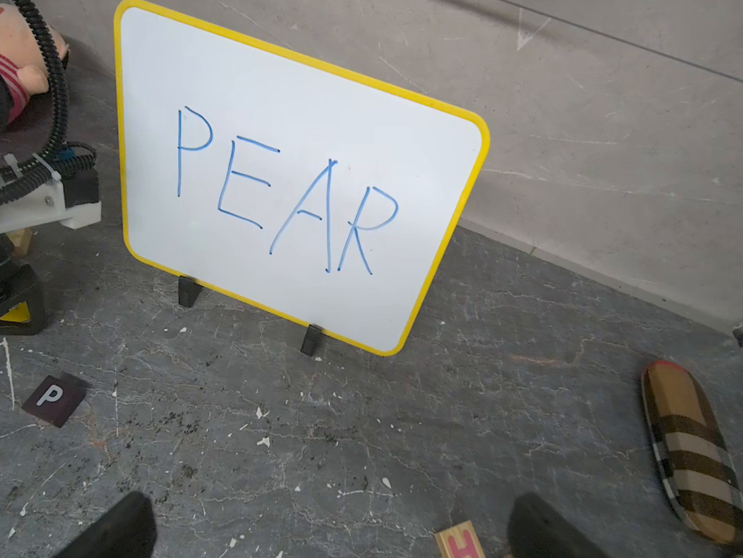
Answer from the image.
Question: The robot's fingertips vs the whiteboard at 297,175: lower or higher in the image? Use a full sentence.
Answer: In the image, the robot's fingertips appear lower than the whiteboard at 297,175.

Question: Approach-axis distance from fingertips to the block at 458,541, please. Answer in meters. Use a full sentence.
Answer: Projected onto the approach axis, the distance from the fingertips to the block at 458,541 comes to 0.121 meters.

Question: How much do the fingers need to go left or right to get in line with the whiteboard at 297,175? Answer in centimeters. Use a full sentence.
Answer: The arm's lateral step to align the jaws with the whiteboard at 297,175 is 3.7 centimeters to the left.

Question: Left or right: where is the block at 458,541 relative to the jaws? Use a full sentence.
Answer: With respect to the fingers, the block at 458,541 is located on the right.

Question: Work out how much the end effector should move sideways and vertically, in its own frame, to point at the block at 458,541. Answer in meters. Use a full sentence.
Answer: The in-plane displacement from the gripper axis to the block at 458,541 amounts to 0.094 meters to the right and 0.205 meters down.

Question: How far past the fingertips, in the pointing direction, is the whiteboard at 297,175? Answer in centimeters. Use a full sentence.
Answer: The forward offset of the whiteboard at 297,175 from the gripper's fingertips along the gripper's axis is 25.3 centimeters.

